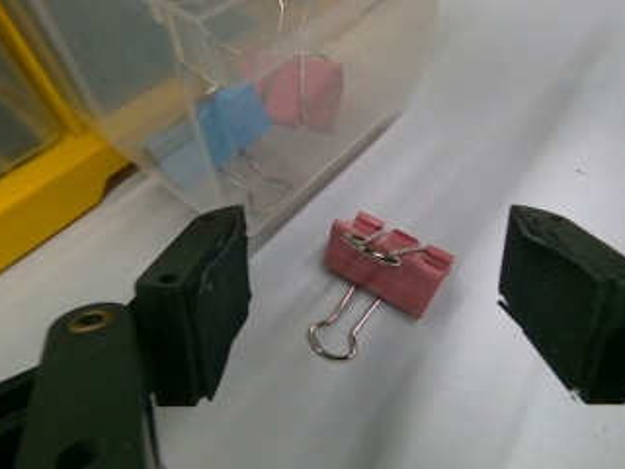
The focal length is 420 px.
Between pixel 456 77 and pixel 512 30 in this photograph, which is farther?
pixel 512 30

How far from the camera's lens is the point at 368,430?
0.12 m

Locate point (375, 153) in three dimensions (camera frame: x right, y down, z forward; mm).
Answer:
(30, -38, 195)

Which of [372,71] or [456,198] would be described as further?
[456,198]

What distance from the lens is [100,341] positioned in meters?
0.07

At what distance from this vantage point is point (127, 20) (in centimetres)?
9.7

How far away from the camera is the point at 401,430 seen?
0.12 metres

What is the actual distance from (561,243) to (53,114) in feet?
0.58

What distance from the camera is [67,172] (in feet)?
0.55

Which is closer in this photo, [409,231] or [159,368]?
[159,368]

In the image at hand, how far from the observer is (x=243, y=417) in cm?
12.9

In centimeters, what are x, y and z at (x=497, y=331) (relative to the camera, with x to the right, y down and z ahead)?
(6.4, 3.3, 14.1)

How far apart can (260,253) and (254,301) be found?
0.068ft

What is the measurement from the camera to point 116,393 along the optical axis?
0.183 ft

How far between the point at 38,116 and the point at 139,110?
6.2cm

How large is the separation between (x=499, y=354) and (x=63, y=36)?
0.16 m

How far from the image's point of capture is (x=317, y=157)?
152 millimetres

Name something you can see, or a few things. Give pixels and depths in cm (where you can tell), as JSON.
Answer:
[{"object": "clear drawer", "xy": [229, 88]}, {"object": "blue clip", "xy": [229, 118], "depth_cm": 10.6}, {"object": "red clip", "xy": [307, 92], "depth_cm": 12.7}, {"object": "pink binder clip", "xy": [387, 266], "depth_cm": 14.1}]
